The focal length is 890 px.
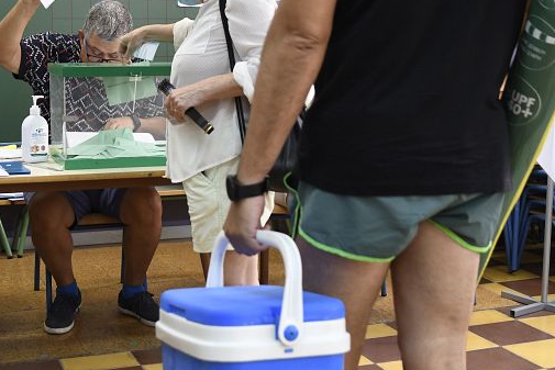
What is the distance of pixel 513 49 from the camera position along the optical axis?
62.3 inches

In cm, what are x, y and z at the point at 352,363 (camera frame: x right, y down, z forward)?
(13, 32, 159)

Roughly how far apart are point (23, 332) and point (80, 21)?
2152 millimetres

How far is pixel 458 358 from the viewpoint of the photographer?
156 centimetres

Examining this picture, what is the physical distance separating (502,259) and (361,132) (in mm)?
3871

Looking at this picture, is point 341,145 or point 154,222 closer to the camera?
point 341,145

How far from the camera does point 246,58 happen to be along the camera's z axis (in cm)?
234

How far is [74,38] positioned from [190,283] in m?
1.32

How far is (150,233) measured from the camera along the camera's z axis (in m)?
3.66

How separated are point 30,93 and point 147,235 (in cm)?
173

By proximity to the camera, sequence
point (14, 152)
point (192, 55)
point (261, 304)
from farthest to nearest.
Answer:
point (14, 152)
point (192, 55)
point (261, 304)

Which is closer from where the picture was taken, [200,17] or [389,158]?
[389,158]

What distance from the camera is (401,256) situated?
157cm

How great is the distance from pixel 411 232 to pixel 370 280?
12cm

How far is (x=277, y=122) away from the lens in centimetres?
143

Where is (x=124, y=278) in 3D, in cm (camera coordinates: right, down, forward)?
(-66, 41, 383)

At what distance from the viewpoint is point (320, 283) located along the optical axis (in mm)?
1493

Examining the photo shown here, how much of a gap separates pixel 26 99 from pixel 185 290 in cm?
384

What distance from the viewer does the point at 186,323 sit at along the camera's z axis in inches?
52.3

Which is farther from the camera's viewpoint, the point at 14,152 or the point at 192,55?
the point at 14,152

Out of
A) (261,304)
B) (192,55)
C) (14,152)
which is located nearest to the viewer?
(261,304)

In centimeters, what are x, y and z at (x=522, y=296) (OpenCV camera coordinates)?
(113, 52, 413)

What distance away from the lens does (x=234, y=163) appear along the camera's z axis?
240 cm
